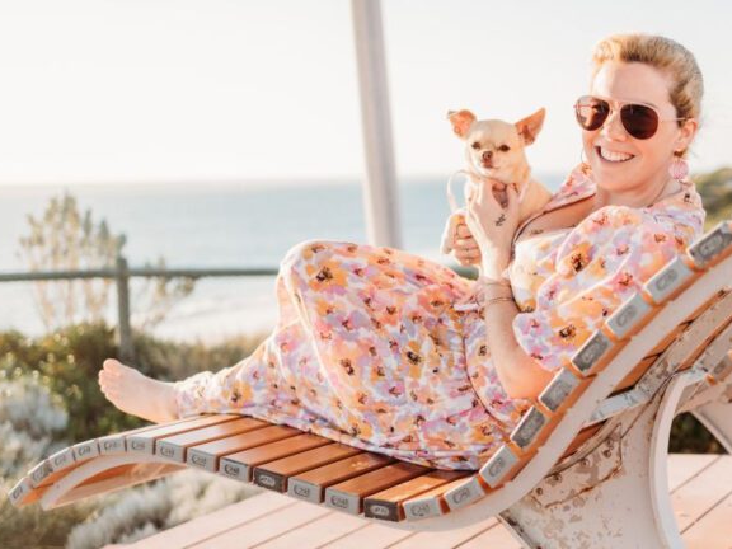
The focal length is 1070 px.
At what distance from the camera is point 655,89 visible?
2270mm

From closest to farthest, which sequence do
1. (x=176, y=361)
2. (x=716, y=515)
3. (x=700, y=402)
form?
(x=700, y=402)
(x=716, y=515)
(x=176, y=361)

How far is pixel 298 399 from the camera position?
2628mm

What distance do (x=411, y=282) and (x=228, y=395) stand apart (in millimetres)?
581

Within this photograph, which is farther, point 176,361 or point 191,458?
point 176,361

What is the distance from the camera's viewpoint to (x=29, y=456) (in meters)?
5.43

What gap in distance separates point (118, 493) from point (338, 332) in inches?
127

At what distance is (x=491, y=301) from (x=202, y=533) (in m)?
1.65

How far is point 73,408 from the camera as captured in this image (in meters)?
6.04

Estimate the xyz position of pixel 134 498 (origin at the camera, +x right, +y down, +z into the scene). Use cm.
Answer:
(-99, 96, 463)

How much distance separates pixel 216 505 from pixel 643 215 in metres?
3.05

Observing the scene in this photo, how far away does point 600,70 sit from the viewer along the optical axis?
234cm

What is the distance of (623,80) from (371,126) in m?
2.06

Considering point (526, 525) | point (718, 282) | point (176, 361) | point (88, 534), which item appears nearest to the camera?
point (718, 282)

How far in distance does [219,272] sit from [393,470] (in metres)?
4.38

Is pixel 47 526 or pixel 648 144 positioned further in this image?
pixel 47 526

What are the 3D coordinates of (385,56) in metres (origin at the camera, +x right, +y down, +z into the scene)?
(0.08, -0.87, 4.27)

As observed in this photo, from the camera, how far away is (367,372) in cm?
239

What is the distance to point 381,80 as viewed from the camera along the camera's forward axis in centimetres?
424

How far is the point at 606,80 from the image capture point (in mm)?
2293

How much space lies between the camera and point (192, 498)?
15.3 ft

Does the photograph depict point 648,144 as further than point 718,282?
Yes

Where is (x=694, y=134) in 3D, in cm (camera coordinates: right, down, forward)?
(73, -31, 235)
